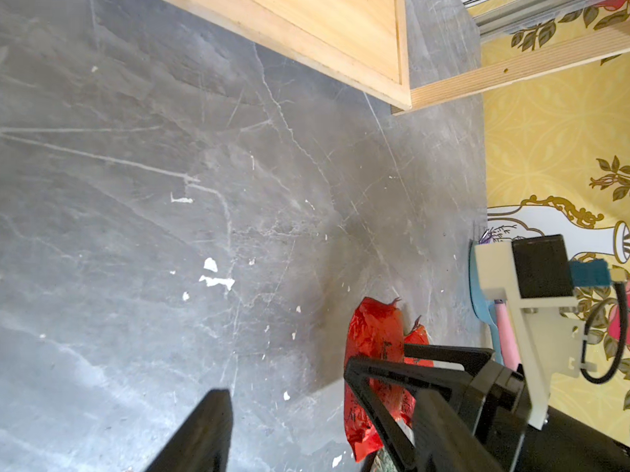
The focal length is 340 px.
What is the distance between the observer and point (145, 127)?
0.572 ft

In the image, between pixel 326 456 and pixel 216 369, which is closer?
pixel 216 369

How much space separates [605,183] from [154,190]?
0.730 metres

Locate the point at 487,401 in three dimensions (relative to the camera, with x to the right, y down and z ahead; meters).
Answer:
(0.089, 0.079, 0.180)

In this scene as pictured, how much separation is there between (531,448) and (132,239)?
0.728 ft

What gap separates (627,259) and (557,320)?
1.804 feet

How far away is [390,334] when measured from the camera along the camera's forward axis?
0.812ft

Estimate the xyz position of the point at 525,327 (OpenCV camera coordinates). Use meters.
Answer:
(0.116, 0.046, 0.191)

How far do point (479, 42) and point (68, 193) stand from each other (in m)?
0.761

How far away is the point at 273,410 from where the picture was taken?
23.9 centimetres

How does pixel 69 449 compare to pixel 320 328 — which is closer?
pixel 69 449

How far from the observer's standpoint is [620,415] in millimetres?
584

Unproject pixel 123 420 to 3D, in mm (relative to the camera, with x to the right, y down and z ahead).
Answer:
(-91, 81, 168)

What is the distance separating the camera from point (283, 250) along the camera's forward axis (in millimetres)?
248

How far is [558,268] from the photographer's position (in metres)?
0.179

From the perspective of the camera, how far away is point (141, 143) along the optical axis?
173 millimetres

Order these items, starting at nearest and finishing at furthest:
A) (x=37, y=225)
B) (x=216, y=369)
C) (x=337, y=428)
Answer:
(x=37, y=225), (x=216, y=369), (x=337, y=428)

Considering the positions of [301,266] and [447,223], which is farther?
[447,223]

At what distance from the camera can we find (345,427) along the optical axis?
0.235 meters

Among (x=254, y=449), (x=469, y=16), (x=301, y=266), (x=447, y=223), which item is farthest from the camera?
(x=469, y=16)

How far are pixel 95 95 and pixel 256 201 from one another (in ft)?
0.340

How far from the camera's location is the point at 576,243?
2.048 ft

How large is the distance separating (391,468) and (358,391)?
0.174 m
